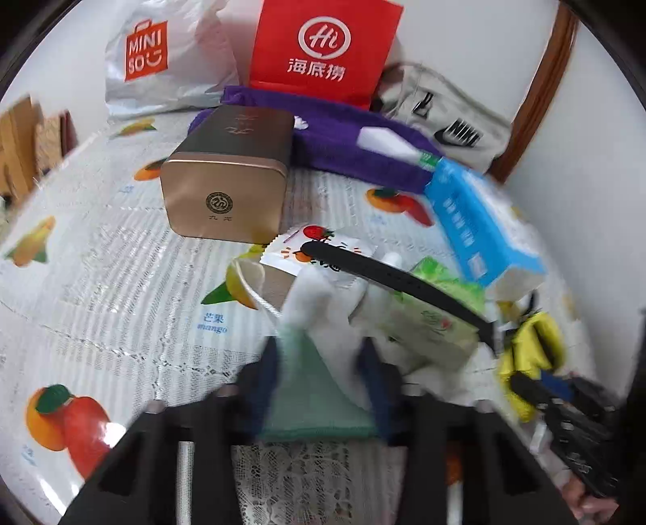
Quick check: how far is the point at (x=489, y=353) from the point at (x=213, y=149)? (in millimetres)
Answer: It's about 249 millimetres.
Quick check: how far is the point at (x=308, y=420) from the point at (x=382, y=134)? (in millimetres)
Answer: It's about 336 millimetres.
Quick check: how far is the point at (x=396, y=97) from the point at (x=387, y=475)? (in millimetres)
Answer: It's about 544 millimetres.
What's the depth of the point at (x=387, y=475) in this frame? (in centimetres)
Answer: Maybe 10.0 centimetres.
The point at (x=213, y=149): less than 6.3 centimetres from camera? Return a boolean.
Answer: false
